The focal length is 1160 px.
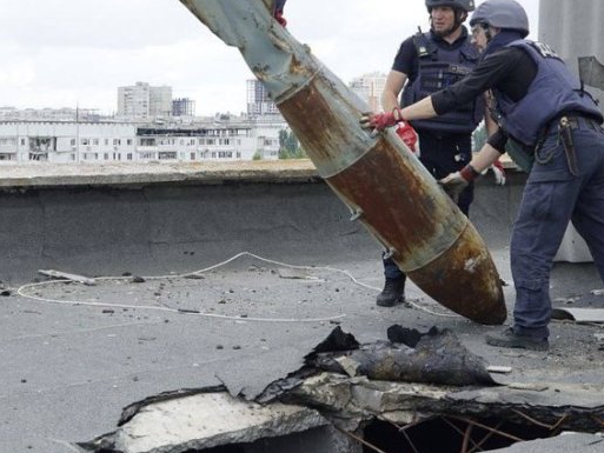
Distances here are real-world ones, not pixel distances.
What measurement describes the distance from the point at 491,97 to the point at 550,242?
2.94 ft

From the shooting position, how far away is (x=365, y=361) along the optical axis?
4.99 metres

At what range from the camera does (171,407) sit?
4.52 m

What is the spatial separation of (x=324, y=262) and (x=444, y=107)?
122 inches

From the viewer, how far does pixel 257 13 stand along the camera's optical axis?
5529 mm

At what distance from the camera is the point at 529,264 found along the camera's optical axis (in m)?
5.62

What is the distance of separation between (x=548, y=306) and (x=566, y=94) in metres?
1.02

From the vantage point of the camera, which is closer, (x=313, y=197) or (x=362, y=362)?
(x=362, y=362)

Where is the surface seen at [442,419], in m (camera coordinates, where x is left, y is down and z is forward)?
(-0.58, 0.80, 4.89)

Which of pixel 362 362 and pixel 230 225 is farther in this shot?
pixel 230 225

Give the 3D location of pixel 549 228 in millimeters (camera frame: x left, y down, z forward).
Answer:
(-1172, 10, 5580)

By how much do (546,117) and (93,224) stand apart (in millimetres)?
3322

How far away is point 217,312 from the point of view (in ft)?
21.1

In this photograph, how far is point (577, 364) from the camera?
17.6 feet

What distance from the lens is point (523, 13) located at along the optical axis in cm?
572

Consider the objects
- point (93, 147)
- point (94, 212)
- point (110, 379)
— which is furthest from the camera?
point (93, 147)

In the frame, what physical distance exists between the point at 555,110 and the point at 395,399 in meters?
1.64

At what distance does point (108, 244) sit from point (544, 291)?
319 centimetres

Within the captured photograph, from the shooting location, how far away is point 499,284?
618 centimetres

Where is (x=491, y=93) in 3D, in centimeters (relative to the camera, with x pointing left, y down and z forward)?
(-95, -67, 584)

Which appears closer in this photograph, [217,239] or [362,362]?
[362,362]

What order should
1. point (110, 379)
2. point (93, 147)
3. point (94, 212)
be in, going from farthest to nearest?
point (93, 147)
point (94, 212)
point (110, 379)

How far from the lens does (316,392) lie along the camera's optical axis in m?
4.81
